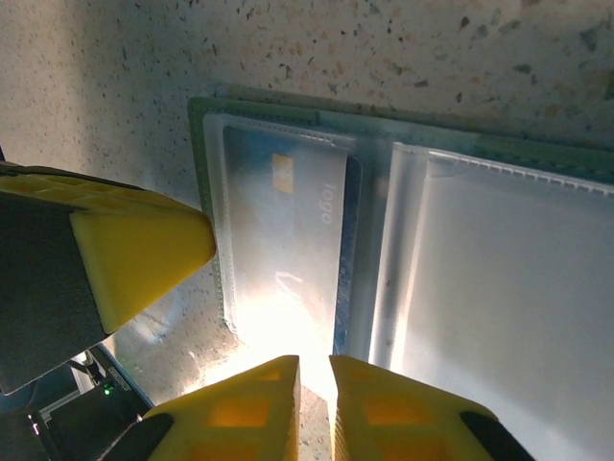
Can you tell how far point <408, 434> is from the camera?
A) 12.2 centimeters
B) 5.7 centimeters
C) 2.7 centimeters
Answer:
B) 5.7 centimeters
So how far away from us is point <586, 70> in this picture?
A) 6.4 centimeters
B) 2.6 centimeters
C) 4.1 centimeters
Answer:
A) 6.4 centimeters
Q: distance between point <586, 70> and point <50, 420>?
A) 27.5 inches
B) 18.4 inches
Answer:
B) 18.4 inches
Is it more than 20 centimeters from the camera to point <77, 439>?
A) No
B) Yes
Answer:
B) Yes
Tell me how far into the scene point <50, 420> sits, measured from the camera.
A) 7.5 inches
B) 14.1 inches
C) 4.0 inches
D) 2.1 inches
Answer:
B) 14.1 inches
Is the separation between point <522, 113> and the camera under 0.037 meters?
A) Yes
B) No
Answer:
B) No
